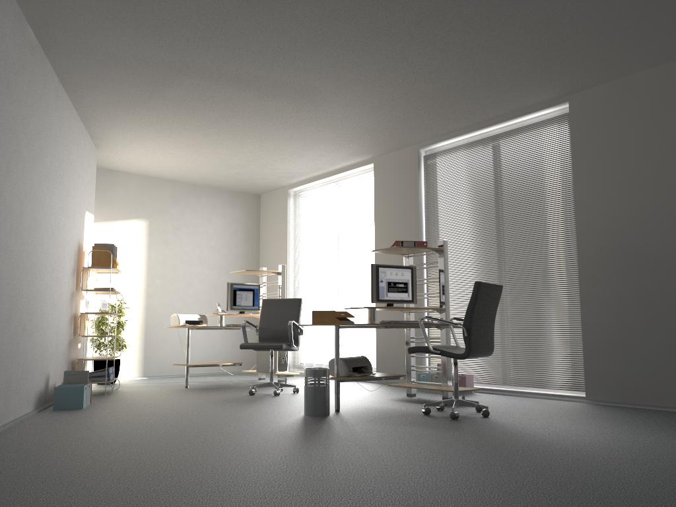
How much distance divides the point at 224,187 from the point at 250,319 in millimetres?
2200

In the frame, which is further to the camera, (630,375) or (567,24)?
(630,375)

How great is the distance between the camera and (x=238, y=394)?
20.6ft

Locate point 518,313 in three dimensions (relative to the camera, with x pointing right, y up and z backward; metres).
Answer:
(1.90, -0.63, -6.15)

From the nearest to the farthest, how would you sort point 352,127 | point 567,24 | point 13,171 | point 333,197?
point 13,171 < point 567,24 < point 352,127 < point 333,197

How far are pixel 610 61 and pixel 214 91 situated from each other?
363cm

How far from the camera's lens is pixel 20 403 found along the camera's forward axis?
14.8 ft

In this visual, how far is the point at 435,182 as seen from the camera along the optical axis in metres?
7.17

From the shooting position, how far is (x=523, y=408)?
5.07 m

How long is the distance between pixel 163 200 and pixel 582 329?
20.3ft

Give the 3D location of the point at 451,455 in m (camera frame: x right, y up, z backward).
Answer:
(0.62, -1.10, -3.19)

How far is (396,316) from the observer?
24.2 feet

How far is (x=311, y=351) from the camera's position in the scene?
8.74m

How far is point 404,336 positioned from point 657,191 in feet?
10.9

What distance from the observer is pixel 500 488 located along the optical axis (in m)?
2.52

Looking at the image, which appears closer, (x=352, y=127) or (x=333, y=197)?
(x=352, y=127)

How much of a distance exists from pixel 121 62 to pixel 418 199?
3.74 m

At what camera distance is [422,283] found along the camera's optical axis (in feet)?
19.7

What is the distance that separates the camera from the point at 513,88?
565 centimetres

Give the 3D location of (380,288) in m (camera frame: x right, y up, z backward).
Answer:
(0.41, -0.34, -5.61)

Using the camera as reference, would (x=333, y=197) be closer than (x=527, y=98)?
No

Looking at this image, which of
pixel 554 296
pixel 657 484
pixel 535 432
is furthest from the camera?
pixel 554 296

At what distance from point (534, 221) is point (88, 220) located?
16.9 ft
